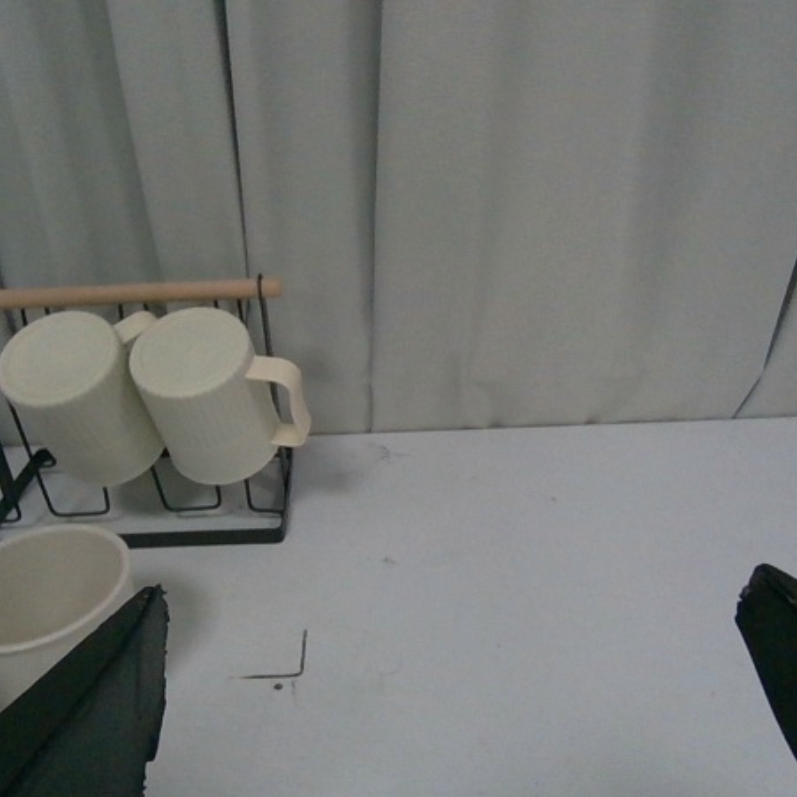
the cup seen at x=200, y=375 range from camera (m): 0.413
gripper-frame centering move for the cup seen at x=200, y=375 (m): left 0.108, then down 0.108
